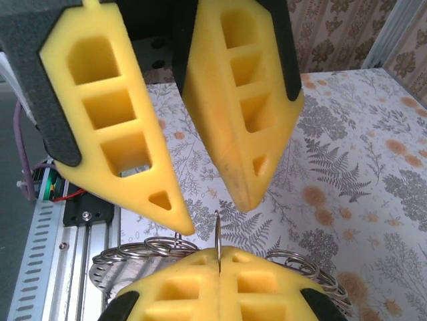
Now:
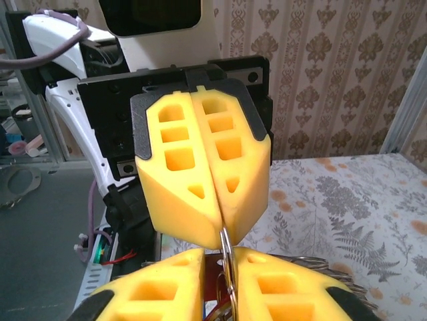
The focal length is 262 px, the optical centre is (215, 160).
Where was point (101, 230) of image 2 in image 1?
[49, 163]
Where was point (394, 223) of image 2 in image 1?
[370, 142]
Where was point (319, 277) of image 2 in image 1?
on the gripper
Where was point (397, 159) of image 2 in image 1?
[379, 74]
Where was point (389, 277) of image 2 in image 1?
[360, 197]
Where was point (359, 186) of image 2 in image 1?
[338, 104]
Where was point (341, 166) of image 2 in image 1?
[321, 83]
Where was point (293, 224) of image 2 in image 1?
hidden
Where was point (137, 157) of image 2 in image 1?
moved
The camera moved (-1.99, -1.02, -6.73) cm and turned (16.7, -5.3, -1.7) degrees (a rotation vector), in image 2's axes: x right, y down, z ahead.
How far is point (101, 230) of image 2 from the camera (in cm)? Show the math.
Match in image 1: (49, 163)
Lens distortion: small
With the camera's turn undone = (49, 163) rotated by (-16.7, 5.3, 1.7) degrees = (74, 235)
Parallax in x = 74 − 101 = -27 px
Pixels from centre = 74 − 215 = -141 px
Depth = (focal length × move right − pixels from centre × move ahead) ÷ parallax = (262 × (-1.99) − (-141) × (-6.73)) ÷ (-27) = (-521.38 − 948.93) ÷ (-27) = -1470.31 ÷ (-27) = 54.5 cm
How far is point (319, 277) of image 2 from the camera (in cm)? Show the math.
Match in image 1: it moves with the camera, so can't triangulate
Depth by eye ≈ 6.8 cm
